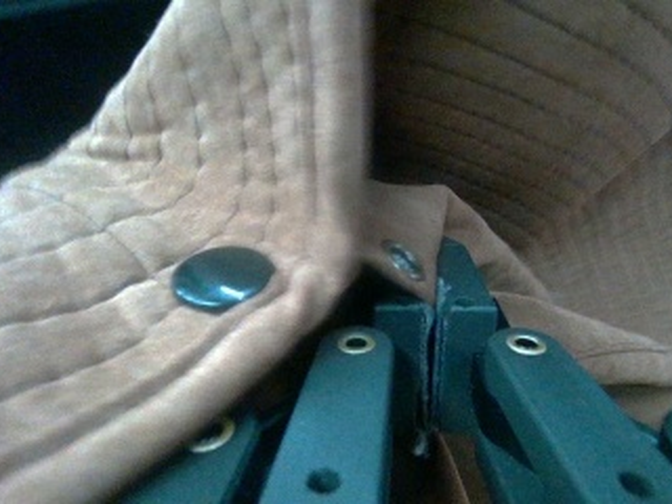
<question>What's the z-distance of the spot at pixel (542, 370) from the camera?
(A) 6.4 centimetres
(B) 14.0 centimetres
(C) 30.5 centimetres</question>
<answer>A</answer>
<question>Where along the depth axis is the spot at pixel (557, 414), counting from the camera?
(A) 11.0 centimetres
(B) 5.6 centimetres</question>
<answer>B</answer>
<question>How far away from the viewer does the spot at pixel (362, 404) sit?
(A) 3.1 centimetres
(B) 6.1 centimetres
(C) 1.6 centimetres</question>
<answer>B</answer>
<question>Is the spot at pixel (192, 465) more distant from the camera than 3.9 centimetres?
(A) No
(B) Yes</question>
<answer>B</answer>
